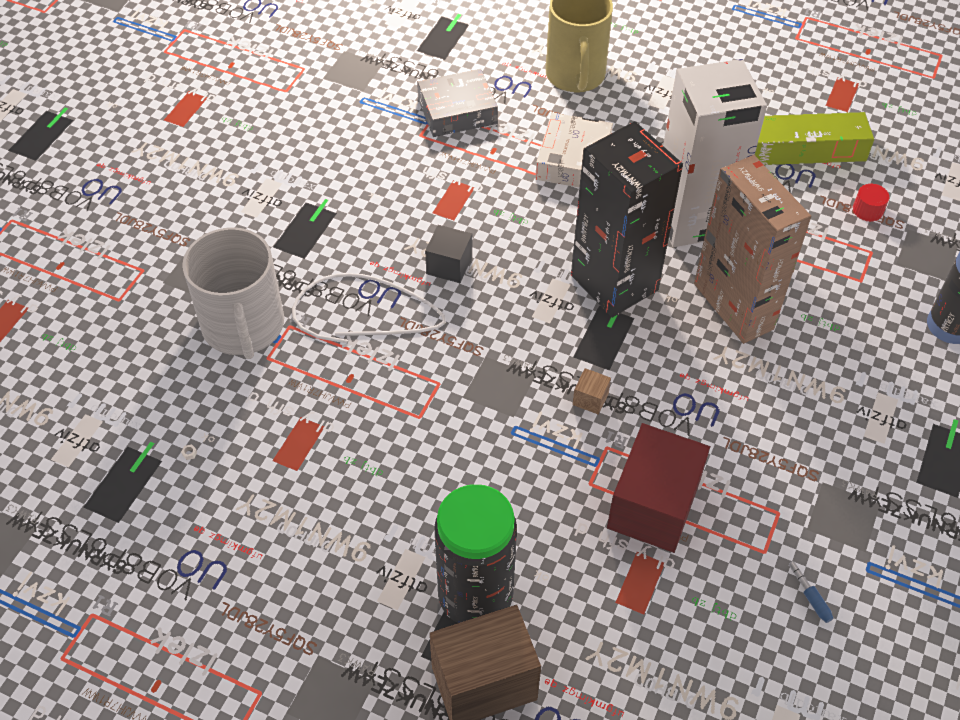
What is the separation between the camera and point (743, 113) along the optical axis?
4.049ft

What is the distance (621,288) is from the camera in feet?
4.239

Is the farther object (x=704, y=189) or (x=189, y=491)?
(x=704, y=189)

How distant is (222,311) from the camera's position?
1.236 m

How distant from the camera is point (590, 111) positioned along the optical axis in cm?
151.3

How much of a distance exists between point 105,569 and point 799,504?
2.182 feet

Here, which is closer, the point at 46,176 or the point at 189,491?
the point at 189,491

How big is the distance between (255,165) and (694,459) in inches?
25.44

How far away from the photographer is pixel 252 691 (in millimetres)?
1085

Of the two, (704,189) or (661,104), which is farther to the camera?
(661,104)

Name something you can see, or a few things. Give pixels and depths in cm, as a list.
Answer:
- box [657,487]: 113.1 cm
- block [591,391]: 123.7 cm

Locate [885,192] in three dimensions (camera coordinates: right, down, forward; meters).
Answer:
(0.462, -0.191, 1.400)

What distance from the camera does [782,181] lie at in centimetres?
144.6

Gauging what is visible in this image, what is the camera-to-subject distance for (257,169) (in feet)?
4.770

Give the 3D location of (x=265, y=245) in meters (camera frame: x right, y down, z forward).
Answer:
(-0.218, -0.117, 1.252)

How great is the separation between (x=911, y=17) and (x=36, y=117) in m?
1.127

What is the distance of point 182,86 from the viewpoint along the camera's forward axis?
1.537m

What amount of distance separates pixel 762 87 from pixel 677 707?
32.05 inches
